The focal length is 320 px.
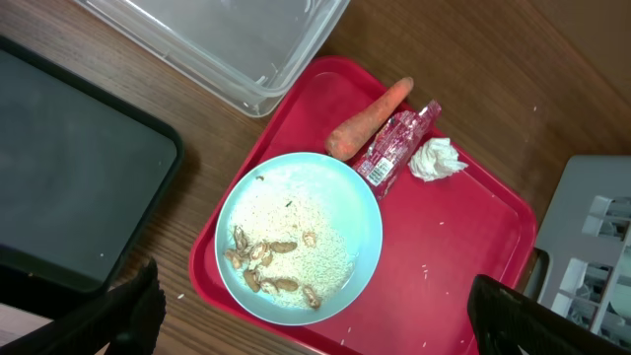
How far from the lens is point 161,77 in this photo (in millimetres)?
315

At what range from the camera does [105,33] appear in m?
0.299

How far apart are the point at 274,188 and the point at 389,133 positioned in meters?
0.146

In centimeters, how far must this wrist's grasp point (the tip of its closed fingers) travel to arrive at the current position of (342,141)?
25.6

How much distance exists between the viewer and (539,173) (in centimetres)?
48.1

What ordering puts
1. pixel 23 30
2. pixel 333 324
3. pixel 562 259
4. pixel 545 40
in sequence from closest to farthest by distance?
pixel 23 30, pixel 333 324, pixel 562 259, pixel 545 40

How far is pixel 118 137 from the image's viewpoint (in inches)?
11.84

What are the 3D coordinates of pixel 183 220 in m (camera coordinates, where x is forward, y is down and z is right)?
(0.322, 0.042, -0.134)

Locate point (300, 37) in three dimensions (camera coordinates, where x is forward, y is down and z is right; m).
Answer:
(0.358, -0.157, -0.018)

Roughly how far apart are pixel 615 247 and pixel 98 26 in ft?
2.059

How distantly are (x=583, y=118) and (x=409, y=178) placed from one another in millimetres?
344

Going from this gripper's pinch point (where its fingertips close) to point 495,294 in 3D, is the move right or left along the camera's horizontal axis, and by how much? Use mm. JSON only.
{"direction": "right", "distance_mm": 47}

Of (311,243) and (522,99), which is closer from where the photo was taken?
(311,243)

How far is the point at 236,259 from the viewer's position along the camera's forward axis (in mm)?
327

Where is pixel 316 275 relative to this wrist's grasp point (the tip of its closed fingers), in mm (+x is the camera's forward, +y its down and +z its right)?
(266, 76, 2)

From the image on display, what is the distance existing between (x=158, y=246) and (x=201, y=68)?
0.596ft

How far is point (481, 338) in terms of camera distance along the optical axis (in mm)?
88

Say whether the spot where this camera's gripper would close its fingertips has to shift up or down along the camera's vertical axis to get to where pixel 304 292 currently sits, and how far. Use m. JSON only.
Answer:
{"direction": "down", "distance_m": 0.093}

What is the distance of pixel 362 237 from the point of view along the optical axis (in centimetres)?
37.5

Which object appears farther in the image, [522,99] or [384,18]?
[522,99]

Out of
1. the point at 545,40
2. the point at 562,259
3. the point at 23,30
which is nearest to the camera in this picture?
the point at 23,30

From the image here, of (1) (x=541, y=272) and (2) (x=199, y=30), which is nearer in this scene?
(2) (x=199, y=30)

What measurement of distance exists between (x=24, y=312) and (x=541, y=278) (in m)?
0.597

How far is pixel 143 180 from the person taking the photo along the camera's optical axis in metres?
0.307

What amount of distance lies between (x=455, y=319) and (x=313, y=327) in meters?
0.203

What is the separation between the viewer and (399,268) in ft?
1.318

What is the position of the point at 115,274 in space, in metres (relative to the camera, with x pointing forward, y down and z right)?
(0.295, 0.089, -0.186)
